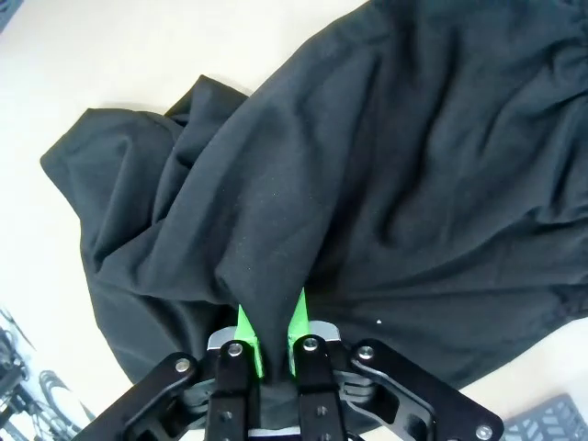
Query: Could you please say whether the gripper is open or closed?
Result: The gripper is mostly closed, with its fingertips pinching a fold of fabric.
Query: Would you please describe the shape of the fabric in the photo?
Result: It has an irregular, crumpled shape with many folds and wrinkles.
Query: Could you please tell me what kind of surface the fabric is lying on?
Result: A plain white surface
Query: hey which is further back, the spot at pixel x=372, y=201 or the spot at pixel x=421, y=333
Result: spot at pixel x=421, y=333
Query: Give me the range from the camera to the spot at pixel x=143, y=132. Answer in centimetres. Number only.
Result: 13.9
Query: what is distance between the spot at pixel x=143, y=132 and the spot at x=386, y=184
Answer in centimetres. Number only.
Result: 11.0
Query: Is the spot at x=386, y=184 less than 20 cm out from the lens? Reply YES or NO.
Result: YES.
